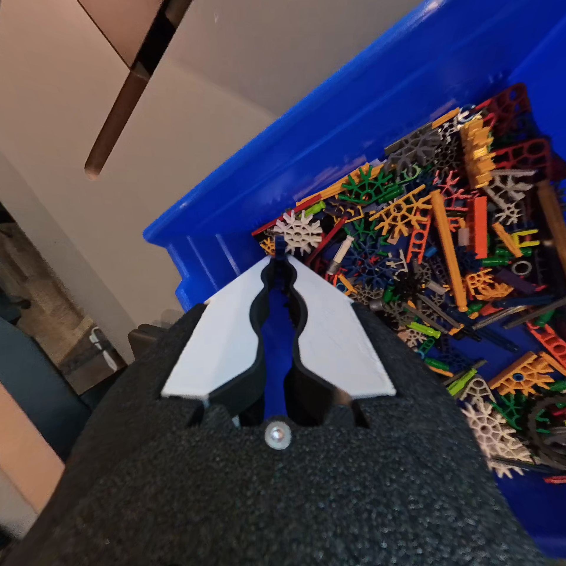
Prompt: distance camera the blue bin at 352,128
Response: Around 110 mm

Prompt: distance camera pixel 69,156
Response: Around 261 mm

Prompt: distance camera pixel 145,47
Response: Around 203 mm

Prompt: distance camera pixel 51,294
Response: Around 1647 mm

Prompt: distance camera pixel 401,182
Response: Around 159 mm

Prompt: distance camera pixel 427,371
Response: Around 69 mm

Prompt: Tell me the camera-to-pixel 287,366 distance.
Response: Around 179 mm

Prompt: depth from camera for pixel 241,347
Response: Around 76 mm

